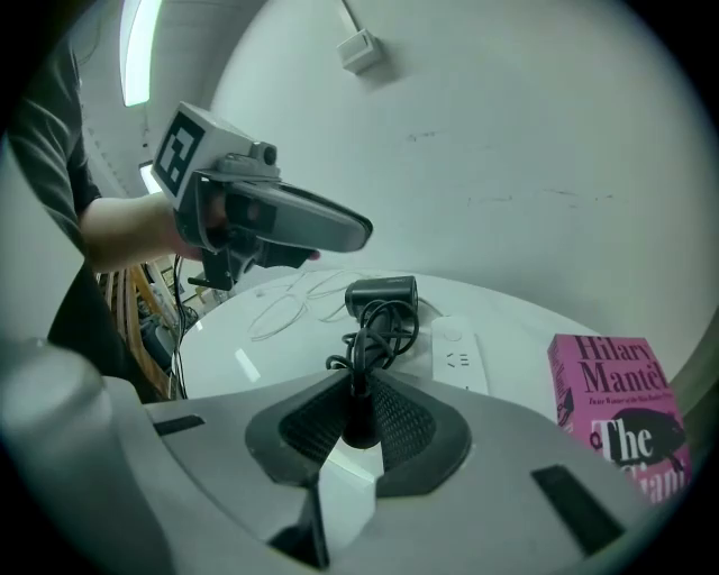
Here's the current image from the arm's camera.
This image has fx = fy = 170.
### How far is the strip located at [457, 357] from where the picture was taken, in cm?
That's 16 cm.

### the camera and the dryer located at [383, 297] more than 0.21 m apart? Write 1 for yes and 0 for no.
1

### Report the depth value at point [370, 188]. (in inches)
It's 16 in away.

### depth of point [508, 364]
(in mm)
Depth: 155 mm.

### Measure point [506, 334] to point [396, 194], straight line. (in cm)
Estimated: 36 cm.

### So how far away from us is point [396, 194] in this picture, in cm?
I'd estimate 37 cm.

